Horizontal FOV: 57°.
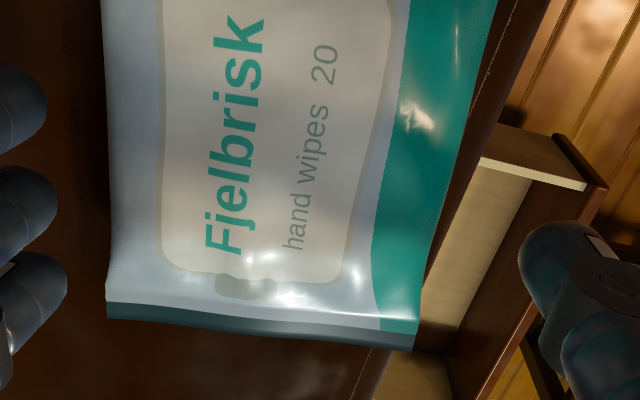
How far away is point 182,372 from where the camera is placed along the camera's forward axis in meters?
0.190

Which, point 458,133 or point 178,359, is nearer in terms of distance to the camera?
point 458,133

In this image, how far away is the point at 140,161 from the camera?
0.128 metres

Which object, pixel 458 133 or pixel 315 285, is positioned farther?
pixel 315 285

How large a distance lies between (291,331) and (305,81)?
0.076 meters

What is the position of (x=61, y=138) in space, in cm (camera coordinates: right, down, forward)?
(-6.5, -1.5, 14.9)

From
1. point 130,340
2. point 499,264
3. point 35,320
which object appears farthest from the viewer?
point 499,264

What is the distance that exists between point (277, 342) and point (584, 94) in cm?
78.5

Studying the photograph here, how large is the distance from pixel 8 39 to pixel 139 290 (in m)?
0.069

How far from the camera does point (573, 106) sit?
2.780ft

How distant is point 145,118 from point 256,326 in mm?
68

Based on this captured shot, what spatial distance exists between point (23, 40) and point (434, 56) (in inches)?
3.69

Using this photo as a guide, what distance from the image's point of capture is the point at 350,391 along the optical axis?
195mm

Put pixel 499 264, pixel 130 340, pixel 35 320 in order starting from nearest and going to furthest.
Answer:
pixel 35 320
pixel 130 340
pixel 499 264

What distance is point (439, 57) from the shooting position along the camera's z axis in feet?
0.380

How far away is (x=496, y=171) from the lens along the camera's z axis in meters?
0.818

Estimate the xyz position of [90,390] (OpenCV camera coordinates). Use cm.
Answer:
(-7.5, 6.2, 19.5)

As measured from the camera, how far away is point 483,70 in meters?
0.141

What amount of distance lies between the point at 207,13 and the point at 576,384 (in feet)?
0.312

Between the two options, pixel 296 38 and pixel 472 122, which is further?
pixel 472 122

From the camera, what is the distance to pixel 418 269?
0.478 feet

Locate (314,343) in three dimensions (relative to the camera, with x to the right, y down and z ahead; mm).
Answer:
(-2, 44, 183)

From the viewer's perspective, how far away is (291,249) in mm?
139
